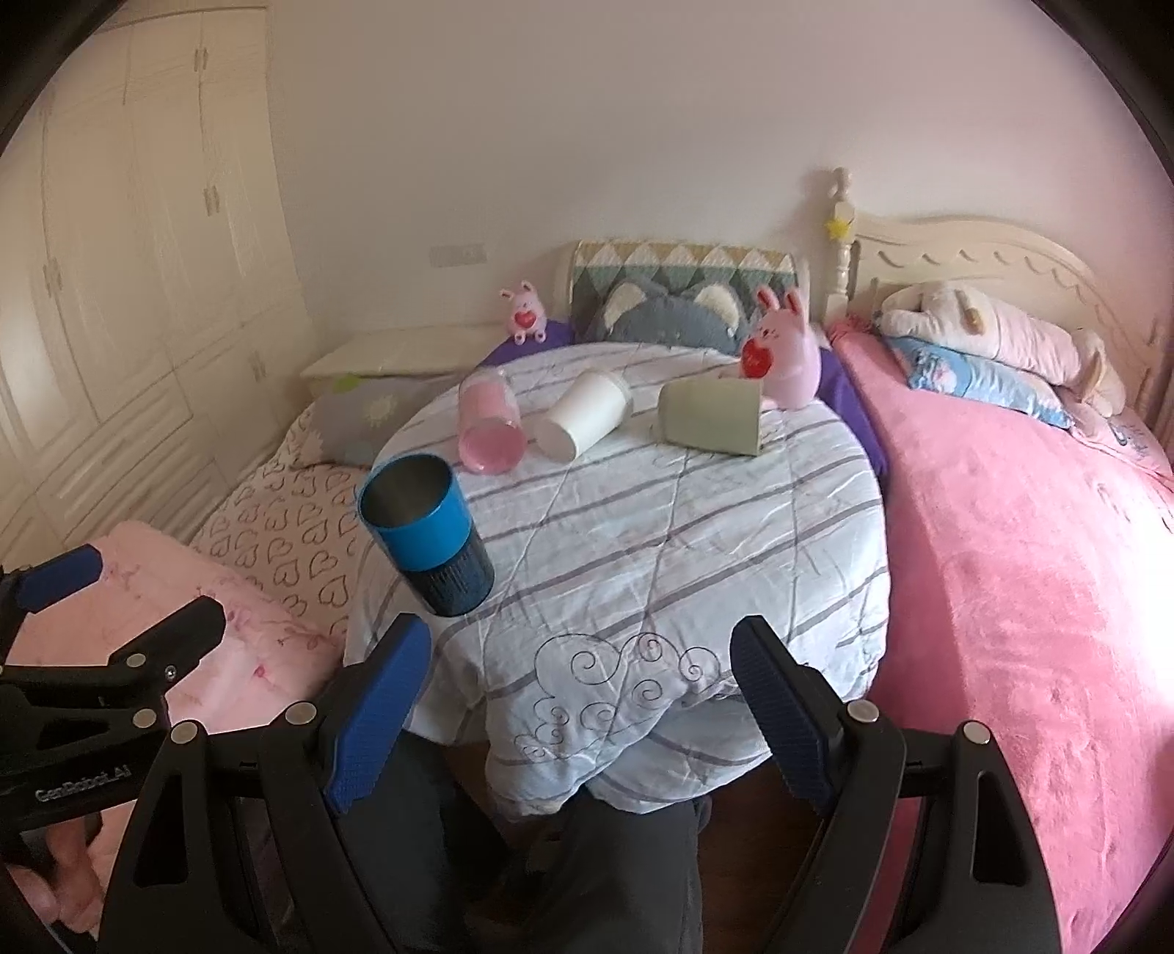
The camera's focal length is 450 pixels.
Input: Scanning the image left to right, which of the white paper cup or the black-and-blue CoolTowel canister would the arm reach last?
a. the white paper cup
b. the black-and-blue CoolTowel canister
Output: a
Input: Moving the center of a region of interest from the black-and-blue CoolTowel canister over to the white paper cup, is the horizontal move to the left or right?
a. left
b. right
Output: b
